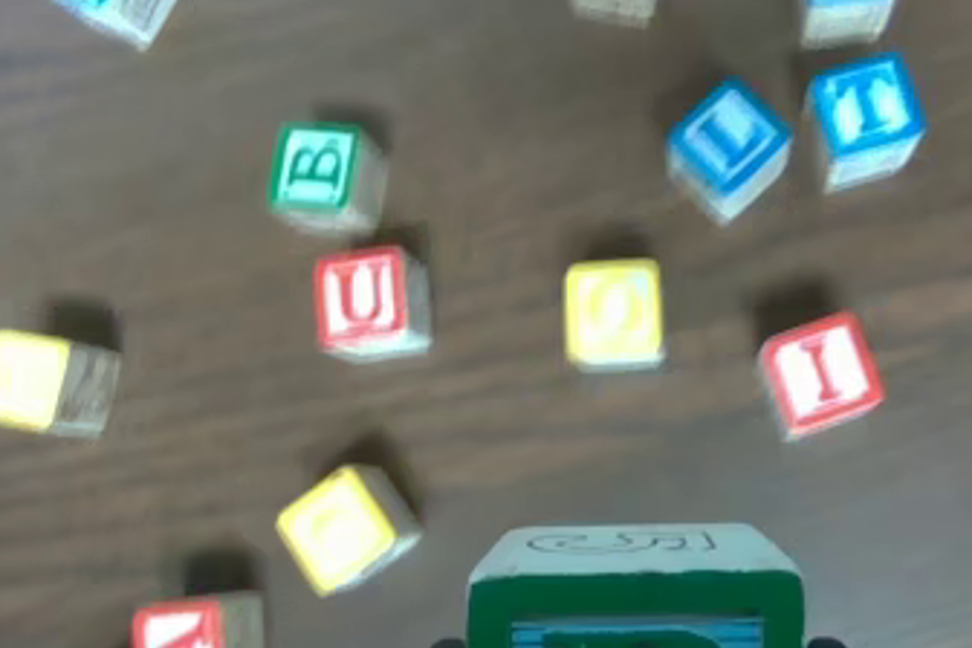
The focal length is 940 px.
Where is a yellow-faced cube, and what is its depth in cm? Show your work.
Location: (617, 302)
Opposite edges: (614, 261), (614, 368)
Apparent span = 368 - 261 = 107 px
True span ~ 3.5 cm
Depth = focal length * true span / apparent span = 940 * 3.5 / 107 = 30.7 cm
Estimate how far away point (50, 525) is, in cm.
34.4
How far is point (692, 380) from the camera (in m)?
0.329
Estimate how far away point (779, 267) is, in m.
0.332
